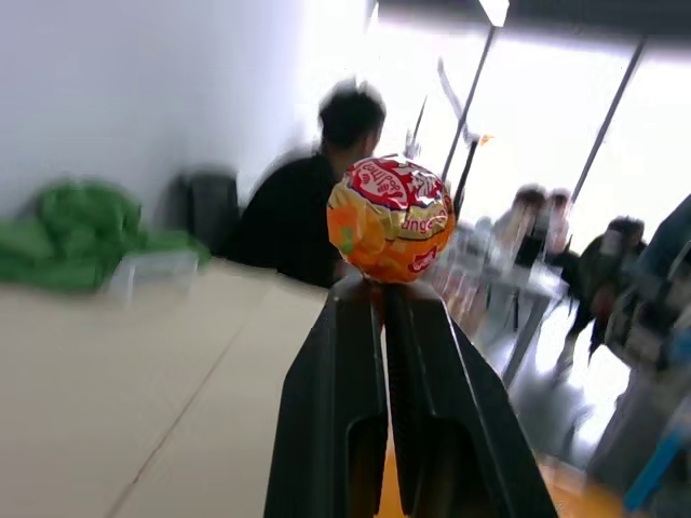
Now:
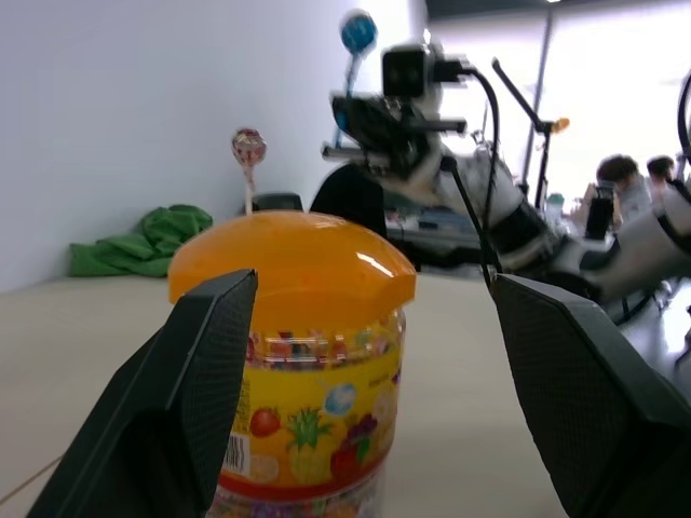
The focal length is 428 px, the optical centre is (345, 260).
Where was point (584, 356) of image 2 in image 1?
on the gripper
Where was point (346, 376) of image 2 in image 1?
out of view
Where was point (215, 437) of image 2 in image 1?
on the gripper
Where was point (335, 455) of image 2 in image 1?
out of view
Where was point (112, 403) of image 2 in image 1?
on the gripper
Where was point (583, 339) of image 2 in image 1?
on the gripper
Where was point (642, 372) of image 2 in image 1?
on the gripper
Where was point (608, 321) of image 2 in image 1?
on the gripper
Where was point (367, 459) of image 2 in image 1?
out of view
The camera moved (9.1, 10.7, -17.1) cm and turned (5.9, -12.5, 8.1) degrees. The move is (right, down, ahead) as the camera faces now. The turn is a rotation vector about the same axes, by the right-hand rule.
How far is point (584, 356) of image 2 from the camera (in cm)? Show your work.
Same point in image 1: it moves with the camera, so can't triangulate
Estimated depth ≈ 6.6 cm
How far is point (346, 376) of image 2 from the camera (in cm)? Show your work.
Same point in image 1: out of view, so can't triangulate
Estimated depth ≈ 19.9 cm
